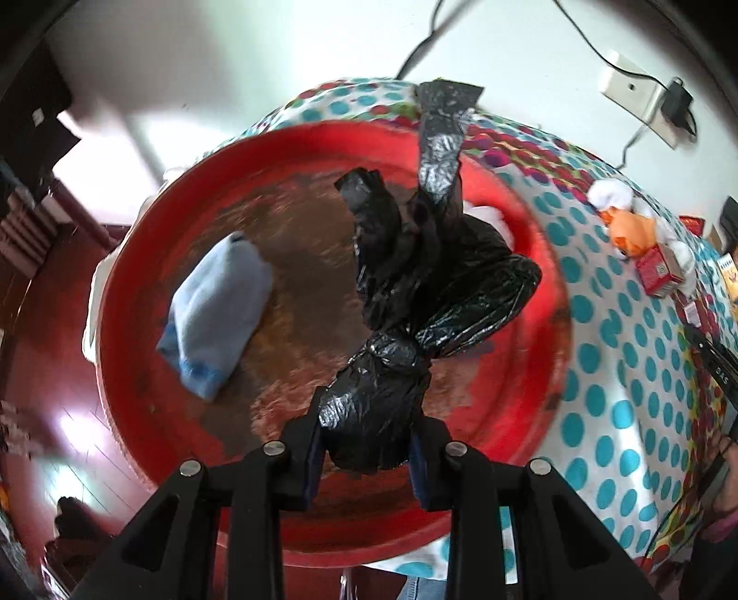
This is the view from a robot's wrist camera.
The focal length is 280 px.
Is the point at x=343, y=247 in front of the point at x=503, y=153, as seen from the camera? Write 1 for yes and 0 for no.
1

Seen from the camera, which is farther off, the point at x=409, y=165 or the point at x=326, y=550? Tell me briefly.
The point at x=409, y=165 is the more distant one.

Is distance camera to the point at x=187, y=202 smaller than 10cm? Write 1 for yes and 0 for no.
0

Which is the more faraway one, the point at x=549, y=141 or the point at x=282, y=146? Tell me briefly.
The more distant is the point at x=549, y=141.

If you stretched a string from the point at x=503, y=153 straight to the point at x=409, y=165, how long would it be? Tell me briefly.
Approximately 12.2cm.

